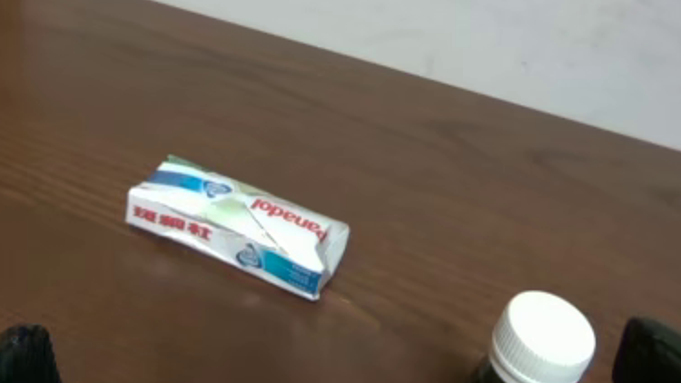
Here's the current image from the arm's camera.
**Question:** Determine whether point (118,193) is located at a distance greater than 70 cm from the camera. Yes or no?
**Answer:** no

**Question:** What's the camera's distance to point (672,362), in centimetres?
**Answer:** roughly 7.7 cm

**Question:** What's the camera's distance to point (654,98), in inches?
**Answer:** roughly 22.0 in

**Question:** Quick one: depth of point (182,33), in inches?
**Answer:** roughly 23.3 in

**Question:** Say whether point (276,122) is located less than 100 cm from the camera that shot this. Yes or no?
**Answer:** yes

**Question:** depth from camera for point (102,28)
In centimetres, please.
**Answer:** roughly 56.4 cm

